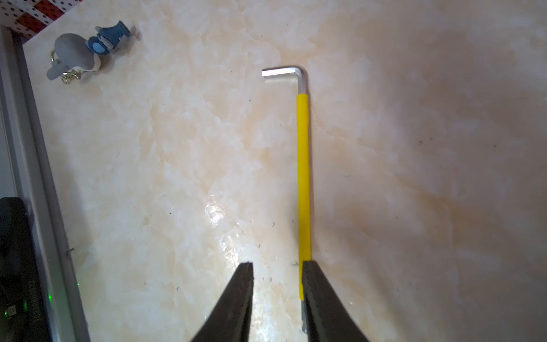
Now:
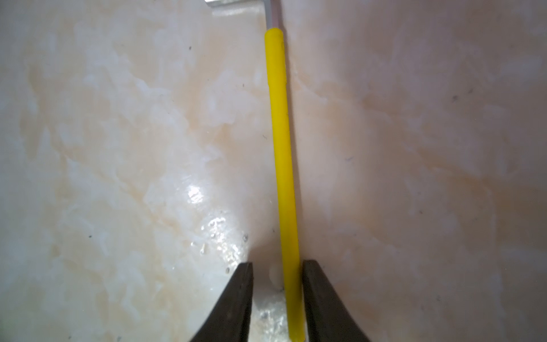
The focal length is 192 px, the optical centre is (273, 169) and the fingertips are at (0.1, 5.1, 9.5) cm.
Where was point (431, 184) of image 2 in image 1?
[404, 198]
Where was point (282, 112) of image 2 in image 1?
[304, 143]
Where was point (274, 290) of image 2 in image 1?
[289, 263]
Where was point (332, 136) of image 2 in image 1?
[336, 161]
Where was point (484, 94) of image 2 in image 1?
[441, 141]
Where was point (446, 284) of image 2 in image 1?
[415, 273]
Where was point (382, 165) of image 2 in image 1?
[370, 182]
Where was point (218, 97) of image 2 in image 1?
[264, 130]
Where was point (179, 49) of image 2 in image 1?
[243, 100]
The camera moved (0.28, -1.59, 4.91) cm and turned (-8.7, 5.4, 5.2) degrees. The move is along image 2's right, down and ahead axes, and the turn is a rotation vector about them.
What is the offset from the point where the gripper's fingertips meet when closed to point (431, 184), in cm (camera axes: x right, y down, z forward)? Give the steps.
Same point in image 1: (404, 198)
Lens distortion: small
Without the rotation = (404, 198) rotated by (8.7, -5.4, -5.2) degrees = (379, 157)
Parallax in x = 379 − 431 = -52 px
Pixels from centre = 379 − 273 = 106 px
Depth = (focal length × move right − pixels from centre × move ahead) / parallax = (192 × 0.28 − 106 × 4.91) / (-52) = (53.76 − 520.46) / (-52) = -466.7 / (-52) = 9.0 cm
Right of the camera = (x − centre x) × depth / focal length = (431 − 273) × 9.0 / 192 = 7.4 cm
Down from the camera = (y − centre y) × depth / focal length = (184 − 169) × 9.0 / 192 = 0.7 cm
From the fingertips = (right, down, depth) − fingertips = (7.4, 0.7, 9.0) − (0.1, 5.1, 9.5) = (7.3, -4.4, -0.5) cm
Would the fingertips close on that exact spot? no
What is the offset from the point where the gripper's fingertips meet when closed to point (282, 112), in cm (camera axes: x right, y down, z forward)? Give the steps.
Same point in image 1: (304, 143)
Lens distortion: small
Without the rotation = (304, 143) rotated by (8.7, -5.4, -5.2) degrees = (283, 111)
Parallax in x = 283 − 282 = 1 px, too small to triangulate
Estimated depth ≈ 8.9 cm
Right of the camera ≈ 0.4 cm
Down from the camera ≈ -2.5 cm
From the fingertips = (right, down, depth) − fingertips = (0.4, -2.5, 8.9) − (0.1, 5.1, 9.5) = (0.3, -7.6, -0.6) cm
Would the fingertips close on that exact spot? no
